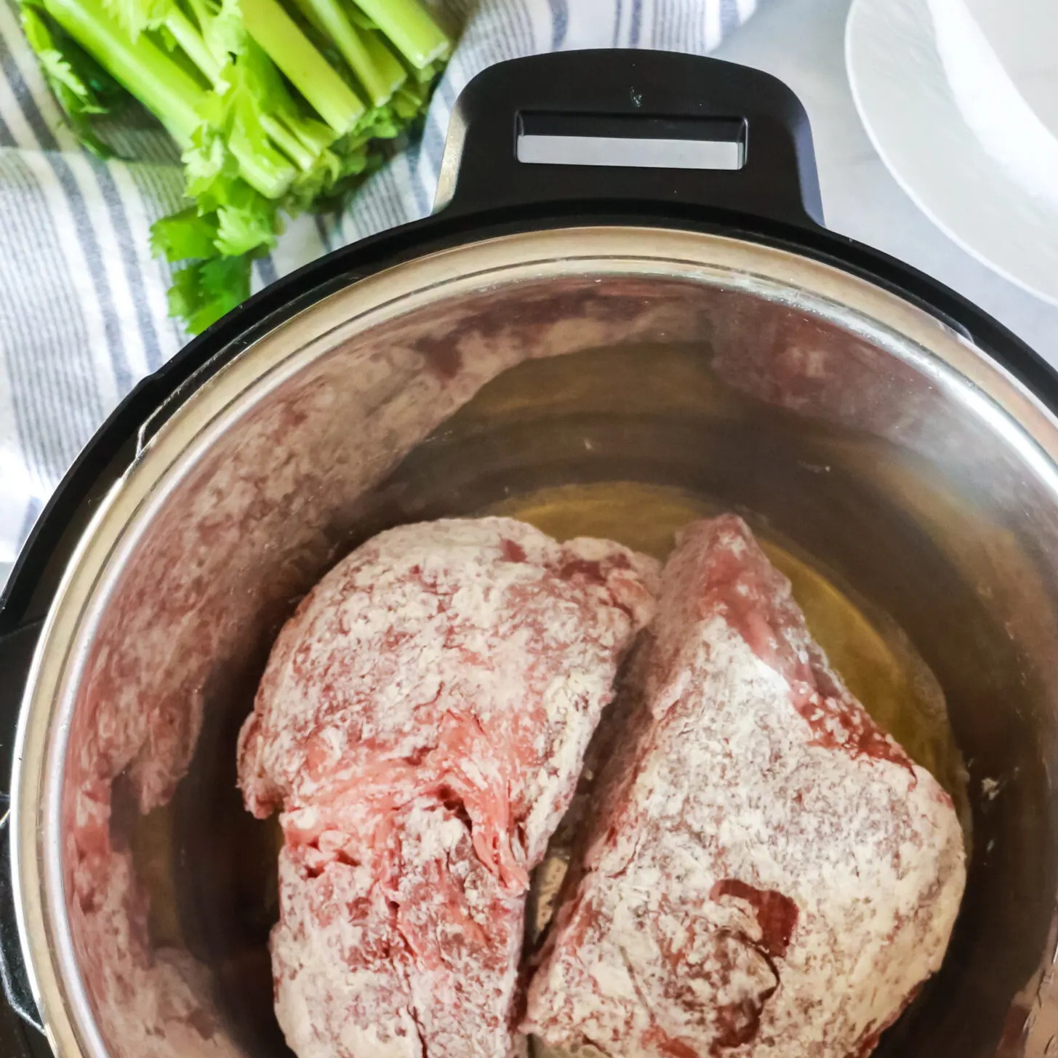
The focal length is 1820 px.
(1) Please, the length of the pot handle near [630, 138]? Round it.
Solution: ~7 cm
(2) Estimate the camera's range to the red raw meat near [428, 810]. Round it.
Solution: ~40 cm
